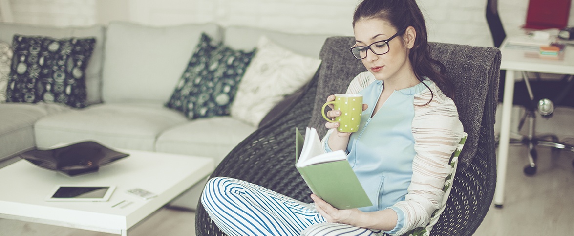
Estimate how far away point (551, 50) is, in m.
2.31
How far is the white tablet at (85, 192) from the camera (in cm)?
168.3
